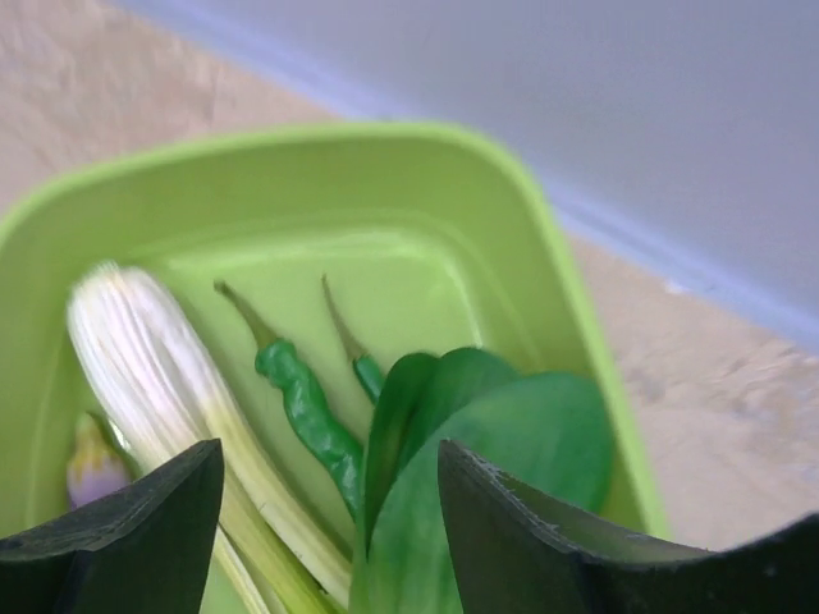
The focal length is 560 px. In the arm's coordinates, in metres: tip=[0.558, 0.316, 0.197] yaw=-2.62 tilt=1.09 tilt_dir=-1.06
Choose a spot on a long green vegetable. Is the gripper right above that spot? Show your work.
Long green vegetable: pixel (325, 438)
Where the gripper would land: (319, 487)
Gap right in the picture: about 0.003 m
Gap up in the picture: about 0.024 m
Picture right, in the arm's axes = (cos(yaw), sin(yaw)) = (cos(-2.62), sin(-2.62)) = (-0.867, -0.498)
Picture up, in the arm's axes = (-sin(yaw), cos(yaw)) = (0.498, -0.867)
Move = gap right * picture right + gap up * picture up = 0.003 * (-0.867, -0.498) + 0.024 * (0.498, -0.867) = (0.009, -0.022) m
New position = tip + move = (0.558, 0.316) + (0.009, -0.022) = (0.567, 0.294) m
Length of the move = sqrt(0.009^2 + (-0.022)^2) = 0.024 m
Lined up (within 0.02 m)? 0.024 >= 0.02, so no
